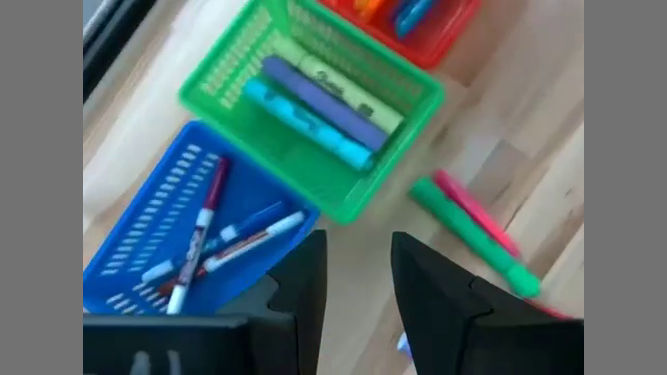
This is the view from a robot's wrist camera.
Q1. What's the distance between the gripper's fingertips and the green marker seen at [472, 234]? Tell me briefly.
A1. The gap is 172 mm.

